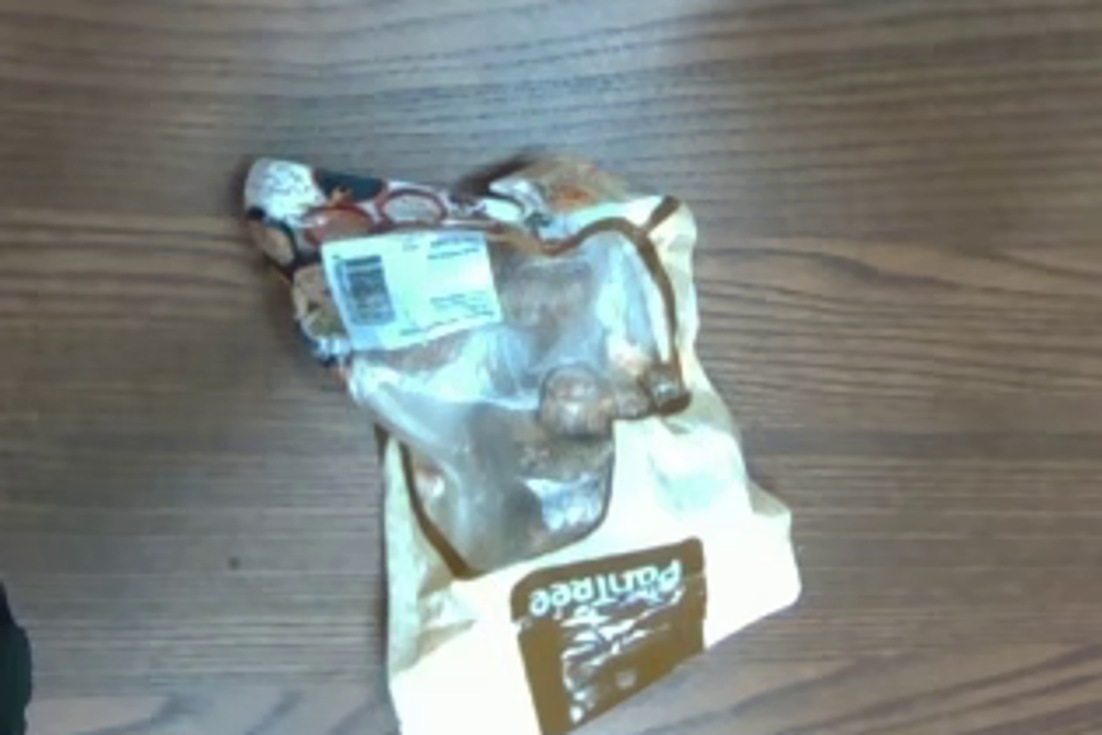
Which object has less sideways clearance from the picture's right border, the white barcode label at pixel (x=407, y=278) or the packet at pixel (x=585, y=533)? The packet.
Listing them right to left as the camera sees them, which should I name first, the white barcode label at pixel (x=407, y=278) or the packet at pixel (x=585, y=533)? The packet.
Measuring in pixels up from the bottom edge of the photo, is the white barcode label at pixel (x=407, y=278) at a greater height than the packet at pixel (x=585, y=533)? Yes.
